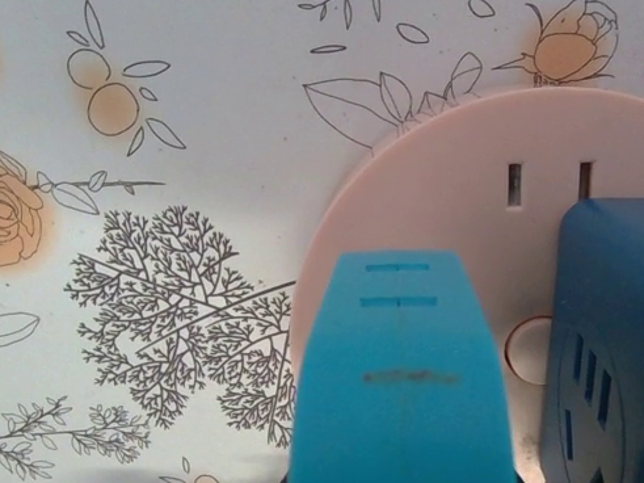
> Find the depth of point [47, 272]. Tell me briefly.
From where the picture was taken, point [47, 272] is about 15.2 cm away.
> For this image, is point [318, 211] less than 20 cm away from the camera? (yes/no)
Yes.
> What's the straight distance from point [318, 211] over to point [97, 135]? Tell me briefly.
The distance from point [318, 211] to point [97, 135] is 5.4 cm.
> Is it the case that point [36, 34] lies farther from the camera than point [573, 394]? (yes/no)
Yes.
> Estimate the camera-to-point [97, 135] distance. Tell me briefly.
The camera sees point [97, 135] at a depth of 14.0 cm.
